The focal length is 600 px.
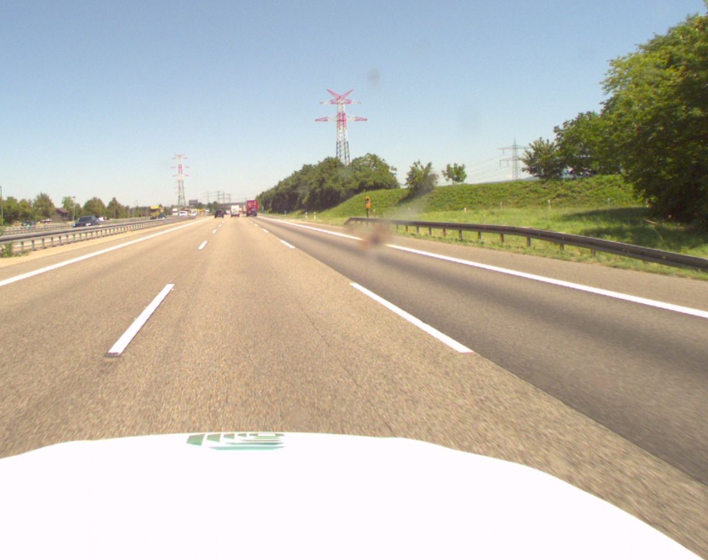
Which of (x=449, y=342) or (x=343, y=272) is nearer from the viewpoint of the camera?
(x=449, y=342)

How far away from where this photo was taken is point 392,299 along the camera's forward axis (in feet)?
34.3

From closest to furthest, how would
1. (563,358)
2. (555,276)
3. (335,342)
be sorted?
(563,358)
(335,342)
(555,276)

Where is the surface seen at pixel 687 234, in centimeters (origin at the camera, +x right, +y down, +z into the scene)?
(974, -153, 2083)

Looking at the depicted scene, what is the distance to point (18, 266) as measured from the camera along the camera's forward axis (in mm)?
15397

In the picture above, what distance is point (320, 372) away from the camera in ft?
19.0

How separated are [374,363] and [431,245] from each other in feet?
59.6

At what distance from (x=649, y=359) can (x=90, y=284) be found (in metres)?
9.76

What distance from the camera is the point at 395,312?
9.11 metres

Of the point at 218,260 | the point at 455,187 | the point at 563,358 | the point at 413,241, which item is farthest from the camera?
the point at 455,187

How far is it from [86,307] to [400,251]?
43.5 ft

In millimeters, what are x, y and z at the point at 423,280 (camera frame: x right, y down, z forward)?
(1253, -41, 13063)

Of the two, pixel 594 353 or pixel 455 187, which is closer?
pixel 594 353

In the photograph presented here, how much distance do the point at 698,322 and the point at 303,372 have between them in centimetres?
543

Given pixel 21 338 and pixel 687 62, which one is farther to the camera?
pixel 687 62

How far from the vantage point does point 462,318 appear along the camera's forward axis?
8.74 meters

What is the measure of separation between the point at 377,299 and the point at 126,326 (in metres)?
4.36

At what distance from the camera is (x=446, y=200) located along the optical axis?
256 feet

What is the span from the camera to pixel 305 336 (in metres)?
7.34

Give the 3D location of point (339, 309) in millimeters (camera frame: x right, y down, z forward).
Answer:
(-313, 426, 9320)

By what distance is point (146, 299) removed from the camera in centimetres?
989

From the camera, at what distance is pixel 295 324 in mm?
7929

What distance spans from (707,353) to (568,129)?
66.9 metres
